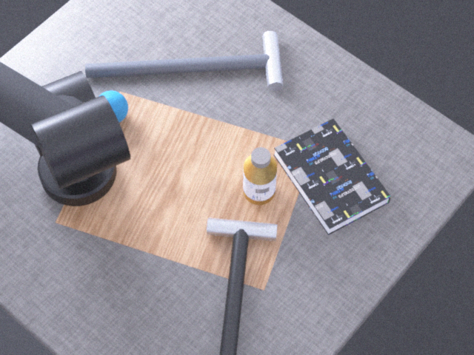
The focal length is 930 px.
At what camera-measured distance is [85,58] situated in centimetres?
165.6

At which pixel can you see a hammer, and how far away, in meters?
[237, 271], 1.432 meters

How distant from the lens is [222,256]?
57.93 inches

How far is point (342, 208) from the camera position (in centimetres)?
148.7

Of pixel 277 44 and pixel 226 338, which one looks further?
pixel 277 44

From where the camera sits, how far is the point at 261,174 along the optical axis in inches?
56.62

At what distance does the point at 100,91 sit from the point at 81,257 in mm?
315

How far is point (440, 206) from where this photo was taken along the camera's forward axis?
151.5 centimetres

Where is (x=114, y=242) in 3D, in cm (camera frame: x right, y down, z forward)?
(-19.5, 10.4, 148.3)

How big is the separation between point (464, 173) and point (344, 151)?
202mm

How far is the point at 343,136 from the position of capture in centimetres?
155.1

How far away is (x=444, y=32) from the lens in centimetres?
273.8

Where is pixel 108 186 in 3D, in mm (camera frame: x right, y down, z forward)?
(-208, 14, 1511)

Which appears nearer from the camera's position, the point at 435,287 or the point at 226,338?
the point at 226,338

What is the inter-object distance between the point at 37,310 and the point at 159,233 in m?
0.22

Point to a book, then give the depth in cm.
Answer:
(331, 176), 151.4 cm

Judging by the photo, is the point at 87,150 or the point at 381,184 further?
the point at 381,184

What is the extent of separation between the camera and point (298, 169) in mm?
1520

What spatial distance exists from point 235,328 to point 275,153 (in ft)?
1.04
